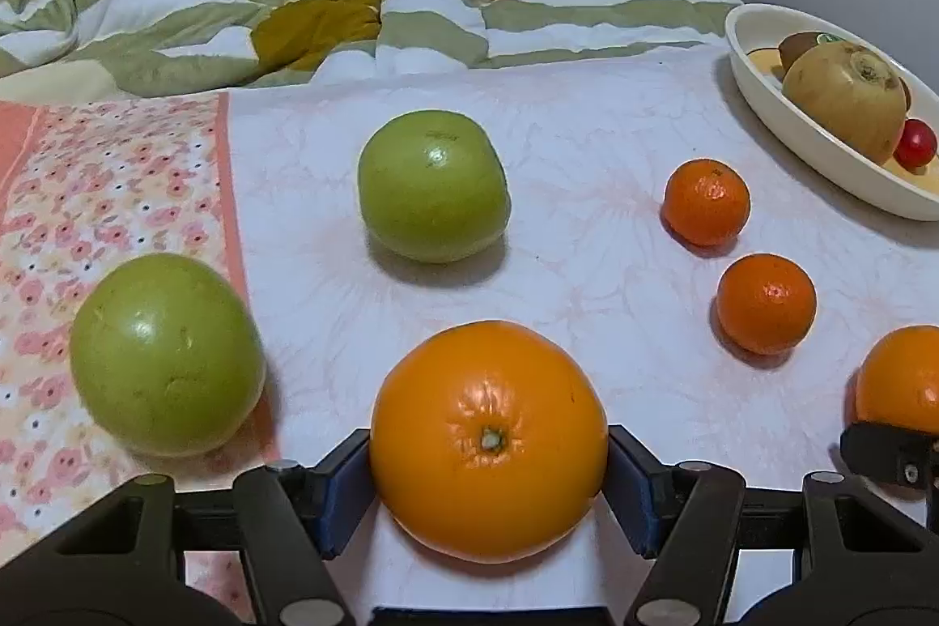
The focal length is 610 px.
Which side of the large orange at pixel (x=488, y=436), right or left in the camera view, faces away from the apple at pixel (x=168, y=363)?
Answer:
right
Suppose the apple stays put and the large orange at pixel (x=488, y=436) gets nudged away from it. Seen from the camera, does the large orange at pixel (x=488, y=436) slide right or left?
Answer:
right
